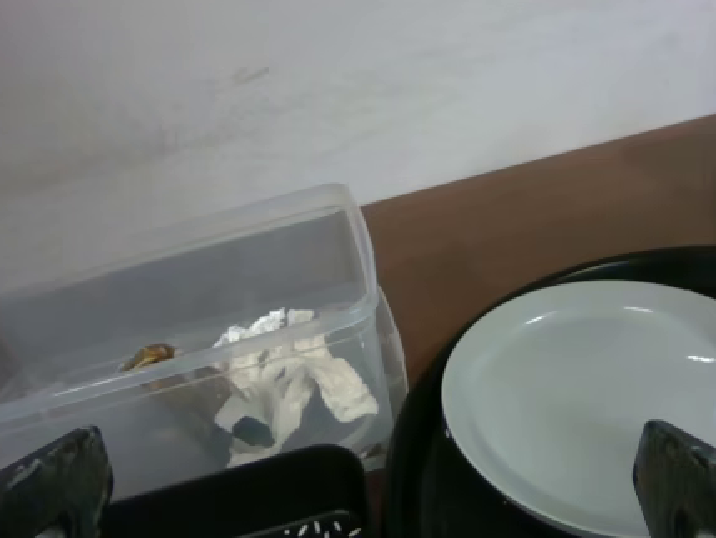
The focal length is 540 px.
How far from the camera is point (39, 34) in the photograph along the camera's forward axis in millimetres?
520

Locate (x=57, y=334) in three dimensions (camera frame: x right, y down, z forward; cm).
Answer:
(-24.4, 5.3, 44.8)

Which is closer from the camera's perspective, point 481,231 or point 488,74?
point 481,231

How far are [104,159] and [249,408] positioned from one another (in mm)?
417

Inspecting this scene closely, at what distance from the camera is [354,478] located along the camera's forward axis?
26.4cm

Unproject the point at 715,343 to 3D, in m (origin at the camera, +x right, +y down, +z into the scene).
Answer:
(0.212, 0.044, 0.312)

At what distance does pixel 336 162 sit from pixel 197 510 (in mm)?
414

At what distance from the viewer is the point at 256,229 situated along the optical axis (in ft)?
1.407

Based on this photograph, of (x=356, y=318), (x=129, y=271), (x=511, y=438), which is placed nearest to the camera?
(x=356, y=318)

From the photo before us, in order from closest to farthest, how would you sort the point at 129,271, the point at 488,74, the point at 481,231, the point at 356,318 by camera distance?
the point at 356,318 → the point at 129,271 → the point at 481,231 → the point at 488,74

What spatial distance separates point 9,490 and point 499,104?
1.970 ft

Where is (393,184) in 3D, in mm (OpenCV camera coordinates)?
(41, -98, 627)

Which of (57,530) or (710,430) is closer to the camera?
(57,530)

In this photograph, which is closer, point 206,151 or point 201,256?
point 201,256

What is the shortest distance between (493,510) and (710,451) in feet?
0.692

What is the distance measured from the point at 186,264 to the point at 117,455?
18.9cm

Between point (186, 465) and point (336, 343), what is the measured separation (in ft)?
0.355

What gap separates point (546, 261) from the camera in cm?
44.7

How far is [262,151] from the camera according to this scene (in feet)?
1.950

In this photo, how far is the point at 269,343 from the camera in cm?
25.5

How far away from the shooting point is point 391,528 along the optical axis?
25.1cm

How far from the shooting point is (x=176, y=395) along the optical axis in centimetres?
26.2

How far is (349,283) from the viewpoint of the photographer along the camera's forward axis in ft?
1.498
